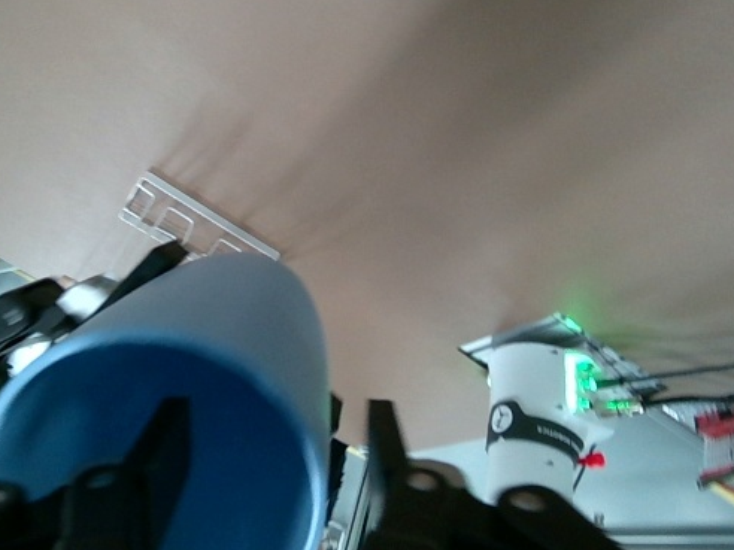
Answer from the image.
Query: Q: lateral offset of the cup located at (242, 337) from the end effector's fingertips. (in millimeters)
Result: 8 mm left.
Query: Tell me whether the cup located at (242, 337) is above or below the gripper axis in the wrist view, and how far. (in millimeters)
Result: 34 mm up.
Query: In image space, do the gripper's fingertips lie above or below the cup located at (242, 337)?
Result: Below.
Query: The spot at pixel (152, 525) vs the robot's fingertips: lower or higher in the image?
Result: Lower.
